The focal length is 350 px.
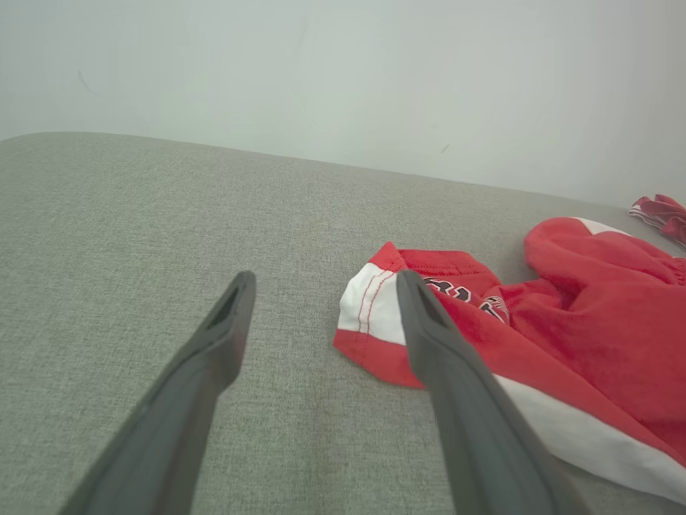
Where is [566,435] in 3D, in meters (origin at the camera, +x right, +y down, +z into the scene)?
(0.106, 0.084, 0.164)

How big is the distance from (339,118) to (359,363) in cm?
48.1

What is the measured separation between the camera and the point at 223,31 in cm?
49.3

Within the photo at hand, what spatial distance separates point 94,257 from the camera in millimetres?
216

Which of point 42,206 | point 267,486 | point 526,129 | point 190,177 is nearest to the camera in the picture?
point 267,486

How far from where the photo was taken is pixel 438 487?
0.15 meters

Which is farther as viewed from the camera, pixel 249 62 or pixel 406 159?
pixel 406 159

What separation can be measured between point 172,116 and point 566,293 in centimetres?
57.6

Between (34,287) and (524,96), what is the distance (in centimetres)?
68.4

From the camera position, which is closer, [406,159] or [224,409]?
[224,409]

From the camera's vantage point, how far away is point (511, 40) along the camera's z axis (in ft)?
1.79

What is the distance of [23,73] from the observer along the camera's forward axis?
18.98 inches

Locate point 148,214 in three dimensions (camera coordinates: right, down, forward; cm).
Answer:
(-15.2, -3.3, 26.3)

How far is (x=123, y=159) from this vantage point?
343mm

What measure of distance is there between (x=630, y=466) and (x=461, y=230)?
0.21m

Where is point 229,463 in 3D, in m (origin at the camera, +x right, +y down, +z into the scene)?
(-0.050, 0.090, 0.144)

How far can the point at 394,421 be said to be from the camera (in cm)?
17.3

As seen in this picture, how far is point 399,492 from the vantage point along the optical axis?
5.90 inches

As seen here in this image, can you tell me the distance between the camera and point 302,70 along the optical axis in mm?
533

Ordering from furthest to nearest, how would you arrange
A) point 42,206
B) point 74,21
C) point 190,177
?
point 74,21 > point 190,177 > point 42,206

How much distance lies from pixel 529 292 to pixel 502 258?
0.09m

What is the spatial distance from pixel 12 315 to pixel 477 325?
0.25m

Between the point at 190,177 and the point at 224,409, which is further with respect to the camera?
the point at 190,177
